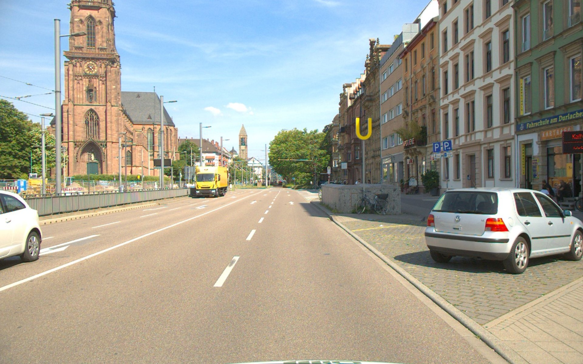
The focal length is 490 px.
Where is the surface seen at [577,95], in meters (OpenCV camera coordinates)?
(13.85, -3.92, 24.14)

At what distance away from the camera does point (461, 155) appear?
37.9m

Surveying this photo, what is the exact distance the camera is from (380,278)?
25.7 feet

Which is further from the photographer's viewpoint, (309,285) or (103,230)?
(103,230)

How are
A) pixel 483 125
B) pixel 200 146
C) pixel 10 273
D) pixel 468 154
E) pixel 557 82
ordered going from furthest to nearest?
pixel 200 146, pixel 468 154, pixel 483 125, pixel 557 82, pixel 10 273

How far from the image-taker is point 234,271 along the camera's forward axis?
836 centimetres

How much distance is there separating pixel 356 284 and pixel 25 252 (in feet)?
20.8

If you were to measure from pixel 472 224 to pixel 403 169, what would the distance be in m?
48.2

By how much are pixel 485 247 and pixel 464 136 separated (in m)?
30.6

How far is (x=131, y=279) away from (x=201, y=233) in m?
7.01

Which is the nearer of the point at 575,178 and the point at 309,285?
the point at 309,285

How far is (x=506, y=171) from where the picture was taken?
31003 mm

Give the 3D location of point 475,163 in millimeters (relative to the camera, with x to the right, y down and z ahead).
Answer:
(12830, -1084, 34989)

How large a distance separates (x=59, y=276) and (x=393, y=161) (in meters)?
56.5

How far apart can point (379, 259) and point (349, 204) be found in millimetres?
14350

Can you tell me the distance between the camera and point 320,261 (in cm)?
959

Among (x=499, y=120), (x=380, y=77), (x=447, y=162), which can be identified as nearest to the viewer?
(x=499, y=120)

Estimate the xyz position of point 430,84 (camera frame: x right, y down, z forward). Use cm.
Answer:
(1255, -842, 4576)

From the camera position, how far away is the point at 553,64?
25.3m

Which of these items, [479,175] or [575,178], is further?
[479,175]

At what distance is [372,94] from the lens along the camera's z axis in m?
77.5

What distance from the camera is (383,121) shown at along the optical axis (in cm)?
6885

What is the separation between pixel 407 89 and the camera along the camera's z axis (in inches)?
2115
